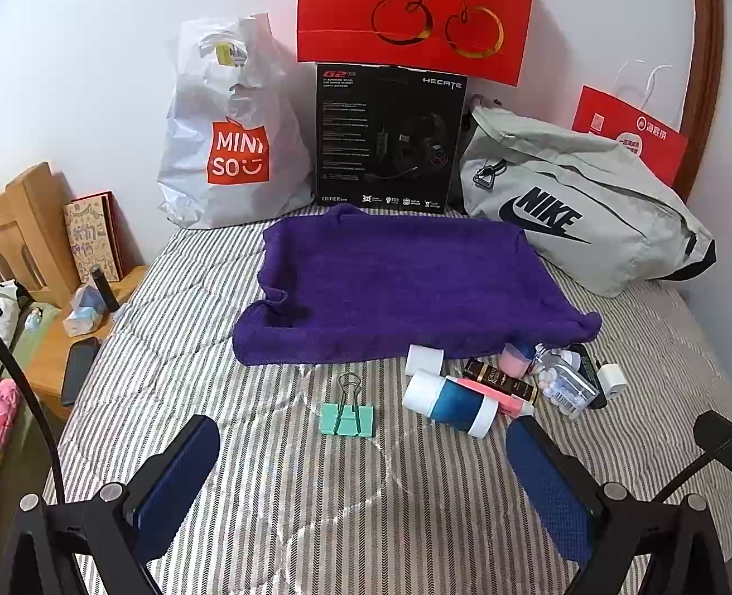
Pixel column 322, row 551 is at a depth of 0.188 m.
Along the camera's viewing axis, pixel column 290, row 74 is 0.423 m out.
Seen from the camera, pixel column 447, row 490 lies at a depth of 0.225 m.
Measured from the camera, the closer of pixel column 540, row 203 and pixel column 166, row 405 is pixel column 166, row 405.
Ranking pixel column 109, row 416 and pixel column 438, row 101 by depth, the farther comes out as pixel column 438, row 101.
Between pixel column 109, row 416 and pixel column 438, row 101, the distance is 0.548 m.
